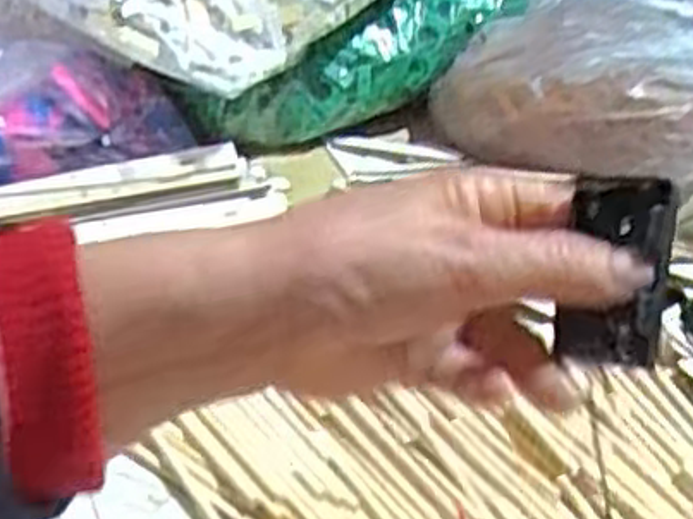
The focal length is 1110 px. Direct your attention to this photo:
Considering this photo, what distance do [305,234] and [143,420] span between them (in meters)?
0.075

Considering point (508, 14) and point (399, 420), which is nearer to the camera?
point (399, 420)

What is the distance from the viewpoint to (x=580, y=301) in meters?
0.333

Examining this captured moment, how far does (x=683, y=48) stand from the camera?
770mm

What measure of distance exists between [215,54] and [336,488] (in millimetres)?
339

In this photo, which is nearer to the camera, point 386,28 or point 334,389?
point 334,389

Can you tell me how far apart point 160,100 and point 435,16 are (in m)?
0.248

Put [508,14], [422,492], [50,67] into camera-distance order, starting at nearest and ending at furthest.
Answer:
[422,492] → [50,67] → [508,14]

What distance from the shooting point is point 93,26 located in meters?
0.711

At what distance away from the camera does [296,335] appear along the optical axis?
321 mm

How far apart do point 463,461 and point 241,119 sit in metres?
0.376

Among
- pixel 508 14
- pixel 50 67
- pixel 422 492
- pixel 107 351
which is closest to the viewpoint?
pixel 107 351

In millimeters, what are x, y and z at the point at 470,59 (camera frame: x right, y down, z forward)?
(93, -151, 831)

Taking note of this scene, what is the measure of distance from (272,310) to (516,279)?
0.237ft

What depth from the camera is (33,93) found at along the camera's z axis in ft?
2.274

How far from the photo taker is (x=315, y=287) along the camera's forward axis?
1.028 ft

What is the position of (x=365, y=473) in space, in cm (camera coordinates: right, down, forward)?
(0.8, 9.2, 47.7)

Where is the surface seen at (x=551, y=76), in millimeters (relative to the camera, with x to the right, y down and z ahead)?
(140, -125, 752)

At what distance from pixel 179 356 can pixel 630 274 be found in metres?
0.135

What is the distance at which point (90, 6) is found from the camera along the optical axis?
70.8 centimetres

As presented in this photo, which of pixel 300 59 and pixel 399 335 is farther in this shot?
pixel 300 59

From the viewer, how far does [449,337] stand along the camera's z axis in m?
0.359

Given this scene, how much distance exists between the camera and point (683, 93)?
0.746 metres
